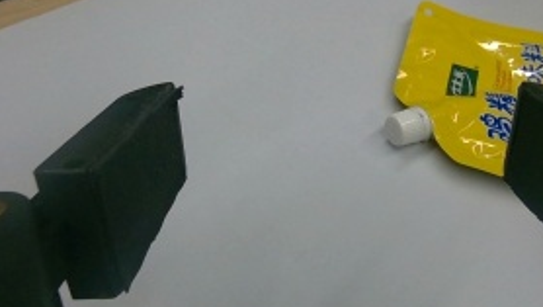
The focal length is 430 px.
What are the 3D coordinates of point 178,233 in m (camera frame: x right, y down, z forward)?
(-0.046, 0.040, 0.224)

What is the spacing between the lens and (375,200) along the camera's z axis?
23.0 cm

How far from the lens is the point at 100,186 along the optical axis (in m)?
0.07

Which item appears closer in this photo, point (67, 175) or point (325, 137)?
point (67, 175)

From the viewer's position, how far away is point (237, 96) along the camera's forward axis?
0.28 metres

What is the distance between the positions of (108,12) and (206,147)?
0.17 meters

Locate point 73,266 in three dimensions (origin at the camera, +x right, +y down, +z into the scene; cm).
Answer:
(-3.3, 1.9, 7.6)

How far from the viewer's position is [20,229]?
6.5 centimetres

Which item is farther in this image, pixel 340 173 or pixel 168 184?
pixel 340 173

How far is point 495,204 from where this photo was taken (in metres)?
0.22

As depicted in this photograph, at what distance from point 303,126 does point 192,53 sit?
0.351ft

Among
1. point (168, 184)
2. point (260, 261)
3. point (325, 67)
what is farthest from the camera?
point (325, 67)

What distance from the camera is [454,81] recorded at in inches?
10.87

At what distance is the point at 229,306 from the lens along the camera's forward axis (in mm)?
200

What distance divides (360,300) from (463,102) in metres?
0.14

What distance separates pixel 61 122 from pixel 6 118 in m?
0.03

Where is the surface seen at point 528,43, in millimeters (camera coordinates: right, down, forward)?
(188, -80, 286)

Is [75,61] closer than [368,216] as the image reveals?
No

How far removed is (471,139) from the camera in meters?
0.24

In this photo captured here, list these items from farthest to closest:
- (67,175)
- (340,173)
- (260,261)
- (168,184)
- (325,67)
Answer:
(325,67)
(340,173)
(260,261)
(168,184)
(67,175)

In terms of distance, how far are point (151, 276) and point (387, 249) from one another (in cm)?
11.5

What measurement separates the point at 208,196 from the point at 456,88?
0.574 ft

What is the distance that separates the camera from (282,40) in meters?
0.32
